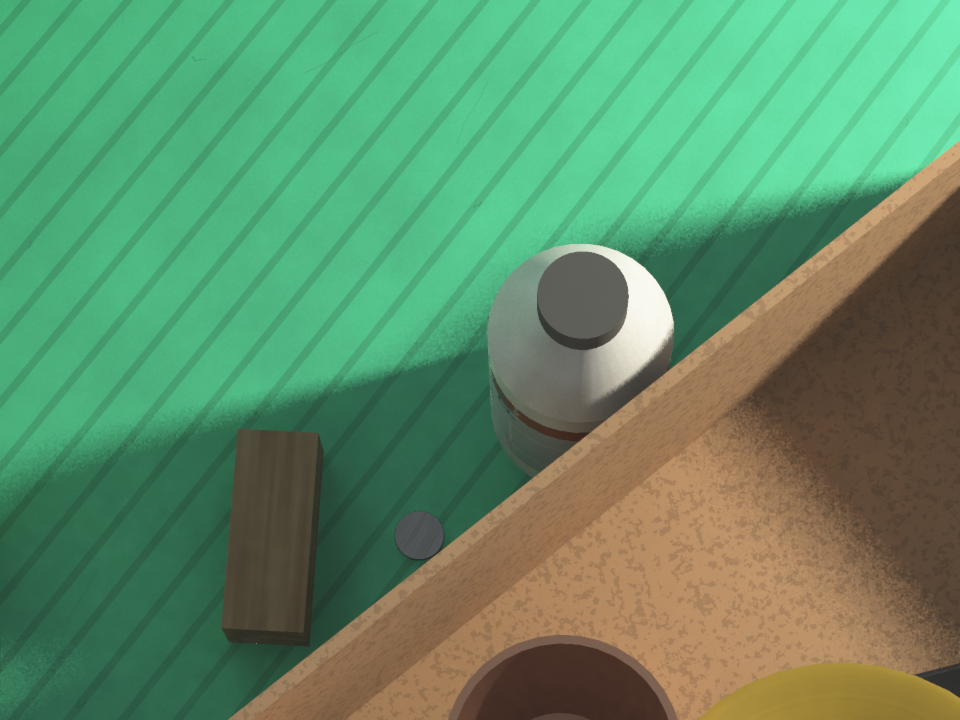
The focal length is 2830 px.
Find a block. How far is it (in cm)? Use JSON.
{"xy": [273, 537], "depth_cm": 102.0}
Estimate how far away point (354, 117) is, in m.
1.09
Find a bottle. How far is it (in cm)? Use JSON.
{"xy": [572, 348], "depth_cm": 93.3}
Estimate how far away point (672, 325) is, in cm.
96.6
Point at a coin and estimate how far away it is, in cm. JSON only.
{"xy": [419, 535], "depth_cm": 104.5}
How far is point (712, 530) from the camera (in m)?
1.04
